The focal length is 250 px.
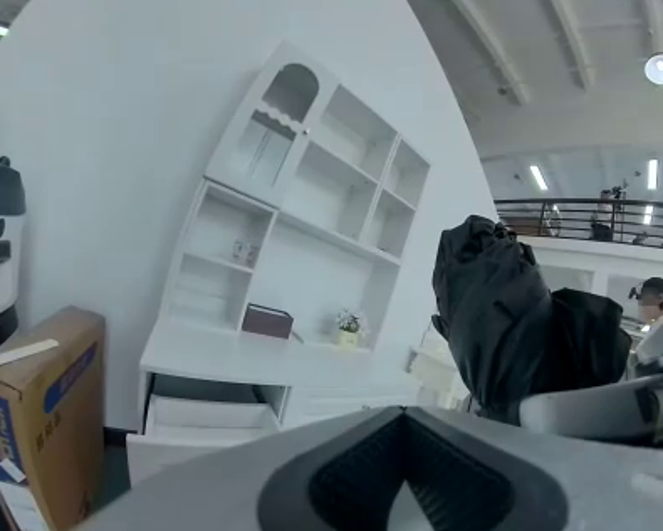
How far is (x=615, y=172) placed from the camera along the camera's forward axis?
3.105 meters

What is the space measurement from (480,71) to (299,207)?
542.9 centimetres

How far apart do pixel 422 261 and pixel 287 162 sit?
3.757 feet

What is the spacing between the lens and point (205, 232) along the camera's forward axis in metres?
1.074

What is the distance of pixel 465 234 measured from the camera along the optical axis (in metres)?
0.168

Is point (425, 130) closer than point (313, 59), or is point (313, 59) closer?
point (313, 59)

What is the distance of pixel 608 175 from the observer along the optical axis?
10.624 feet

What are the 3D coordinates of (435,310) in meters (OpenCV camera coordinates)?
(0.804, 0.350, 1.843)

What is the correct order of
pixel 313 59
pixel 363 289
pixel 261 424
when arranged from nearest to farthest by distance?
pixel 261 424 < pixel 313 59 < pixel 363 289

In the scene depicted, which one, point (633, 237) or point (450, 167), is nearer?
point (450, 167)

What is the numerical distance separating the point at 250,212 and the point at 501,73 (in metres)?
5.726

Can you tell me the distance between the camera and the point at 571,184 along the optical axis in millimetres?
3890

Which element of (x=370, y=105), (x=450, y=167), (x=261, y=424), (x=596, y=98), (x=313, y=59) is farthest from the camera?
(x=596, y=98)

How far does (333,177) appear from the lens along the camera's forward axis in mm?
1279

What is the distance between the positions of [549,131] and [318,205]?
5.463 meters

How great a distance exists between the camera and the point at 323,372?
841 millimetres

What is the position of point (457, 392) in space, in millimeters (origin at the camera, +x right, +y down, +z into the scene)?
(804, 855, 1420)

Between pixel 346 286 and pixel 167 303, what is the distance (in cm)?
87.5

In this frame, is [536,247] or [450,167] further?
[536,247]

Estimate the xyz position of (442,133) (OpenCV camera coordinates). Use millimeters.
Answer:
(776, -1008, 1661)

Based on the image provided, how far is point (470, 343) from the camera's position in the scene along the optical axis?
0.140 m

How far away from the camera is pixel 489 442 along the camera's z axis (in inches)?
2.31

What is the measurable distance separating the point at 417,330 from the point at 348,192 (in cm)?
110.8
